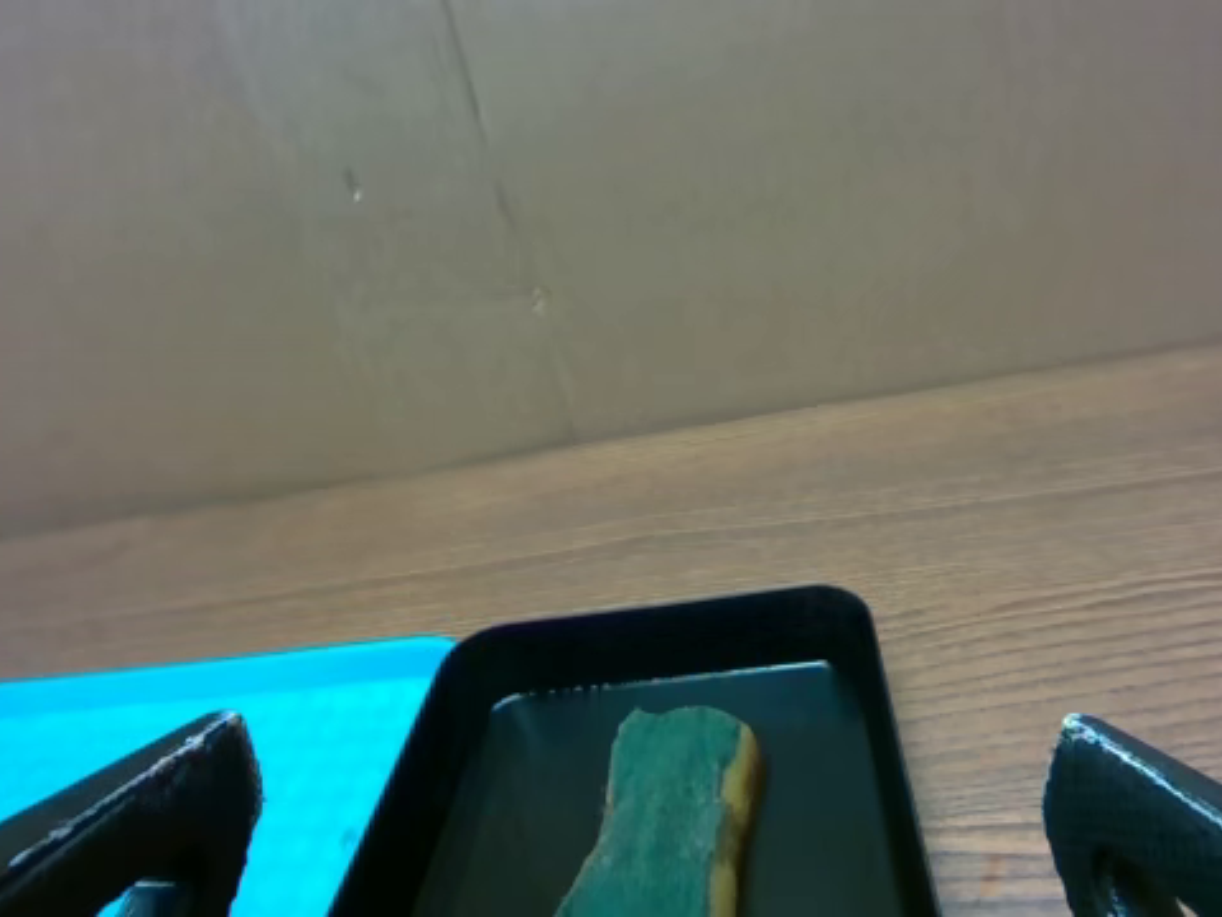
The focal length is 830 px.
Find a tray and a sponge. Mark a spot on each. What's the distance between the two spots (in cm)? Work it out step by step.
Tray: pixel (482, 831), depth ≈ 32.3 cm
Sponge: pixel (686, 755), depth ≈ 29.8 cm
Offset in the image plane ≈ 8.8 cm
Depth offset = 32.3 - 29.8 = 2.5 cm
Total distance = √(offset in the image plane² + depth offset²) = √(8.8² + 2.5²) = 9.1 cm
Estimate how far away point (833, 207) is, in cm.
55.9
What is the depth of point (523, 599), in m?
0.47
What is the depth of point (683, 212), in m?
0.57
